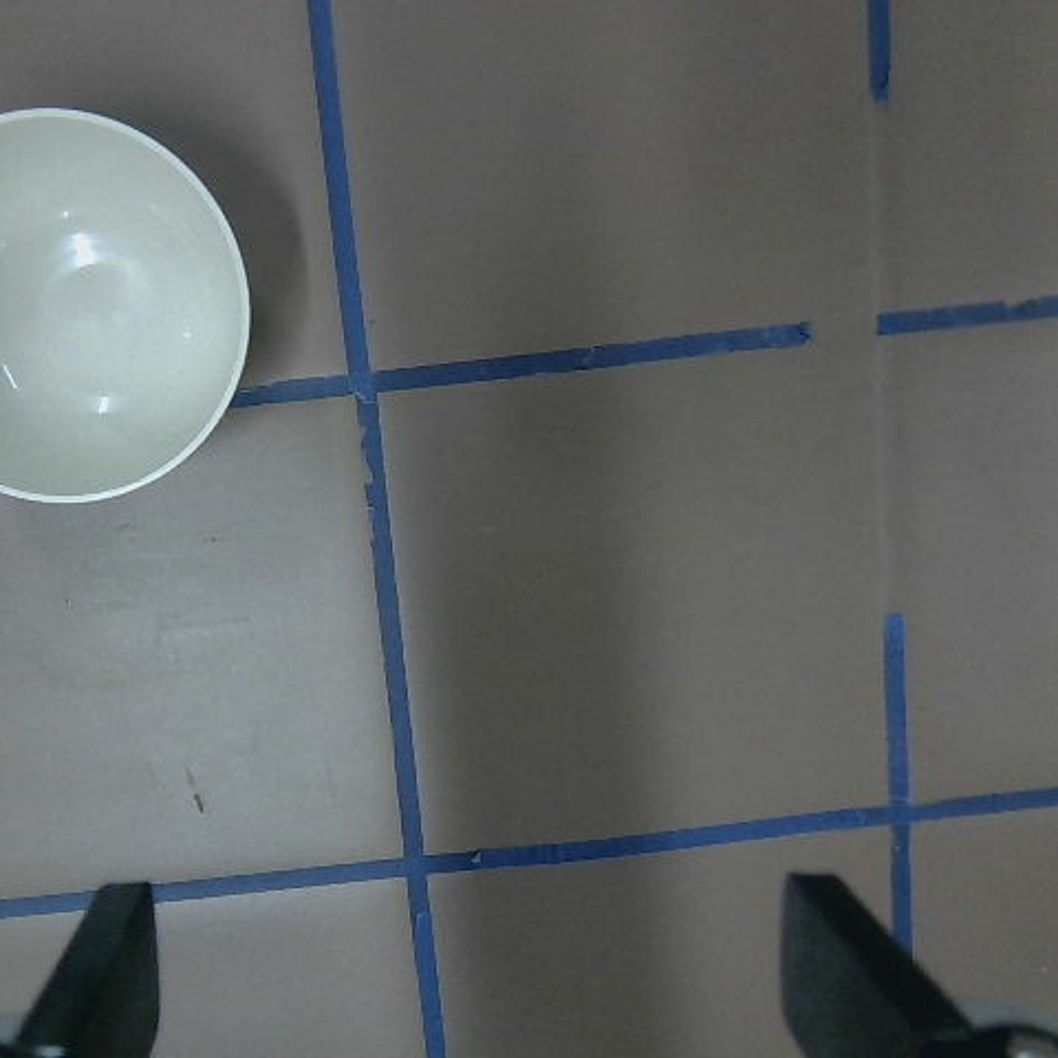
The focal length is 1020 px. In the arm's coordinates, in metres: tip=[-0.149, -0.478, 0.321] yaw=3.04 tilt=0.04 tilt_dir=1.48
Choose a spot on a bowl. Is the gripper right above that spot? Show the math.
Bowl: at (56, 296)
Spot straight below the gripper: (409, 552)
Gap right in the picture: about -0.160 m
Gap up in the picture: about 0.119 m
Picture right, in the arm's axes = (cos(yaw), sin(yaw)) = (cos(3.04), sin(3.04)) = (-0.995, 0.101)
Picture up, in the arm's axes = (-sin(yaw), cos(yaw)) = (-0.101, -0.995)
Move = gap right * picture right + gap up * picture up = -0.160 * (-0.995, 0.101) + 0.119 * (-0.101, -0.995) = (0.147, -0.135) m
Goal = tip + move = (-0.149, -0.478) + (0.147, -0.135) = (-0.002, -0.613) m
Distance to move = sqrt(0.147^2 + (-0.135)^2) = 0.200 m
Lined up (within 0.02 m)? 0.200 >= 0.02, so no
